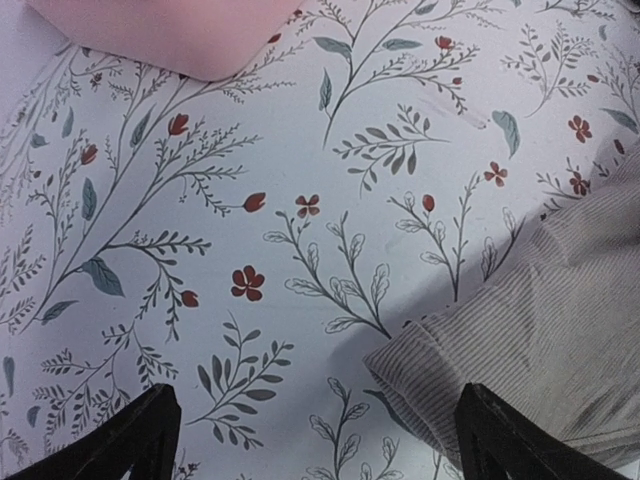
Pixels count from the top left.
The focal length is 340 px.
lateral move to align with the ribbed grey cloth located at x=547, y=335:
right: 9 cm
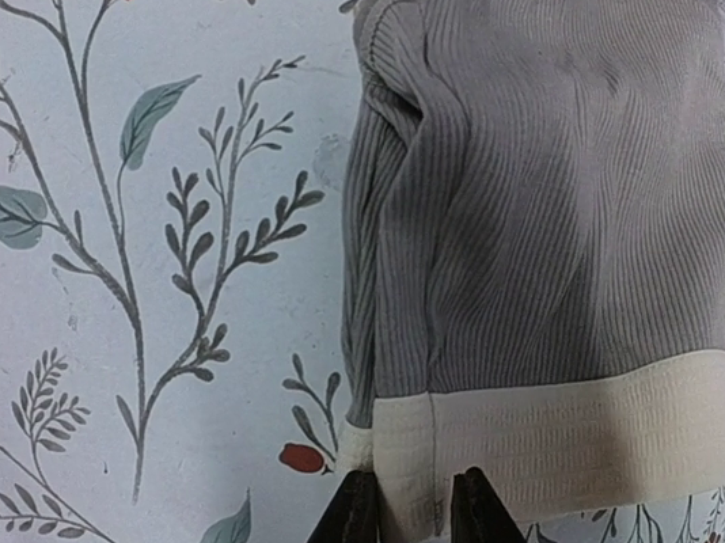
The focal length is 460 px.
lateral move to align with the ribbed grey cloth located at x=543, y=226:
right: 3 cm
